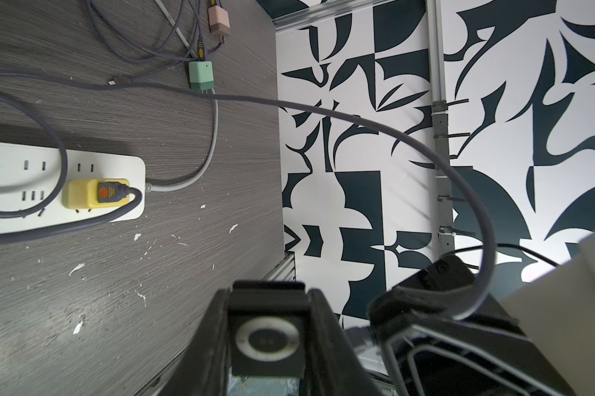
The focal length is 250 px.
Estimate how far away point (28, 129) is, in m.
0.240
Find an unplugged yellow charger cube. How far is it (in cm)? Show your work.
Location: (93, 193)
Endpoints: (97, 178), (98, 207)
Size in pixels = √((98 - 97)² + (207 - 178)²) = 29 px
Physical size ≈ 2.4 cm
Depth = focal length × physical size / size in pixels = 250 × 2.4 / 29 = 20.7 cm
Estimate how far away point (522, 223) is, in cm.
60.2
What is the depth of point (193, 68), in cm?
43.5
